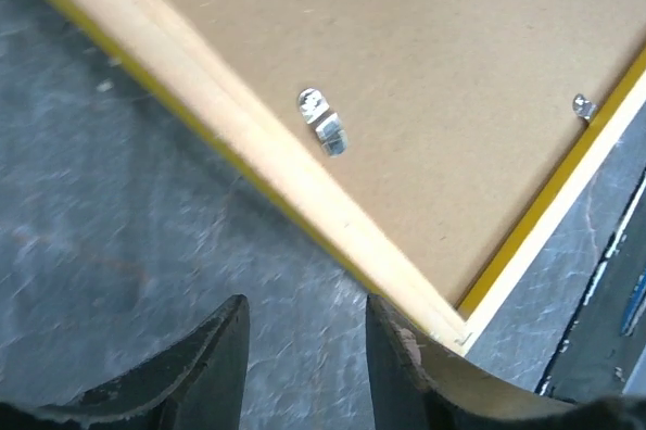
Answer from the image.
(1) How far away along the pointing direction is the small metal clip at (321, 117) from the gripper fingertips?
Solution: 4.3 cm.
(2) how far left or right do the fingers have to go to be in line with the small metal clip at (321, 117)
Solution: Right by 0.6 cm.
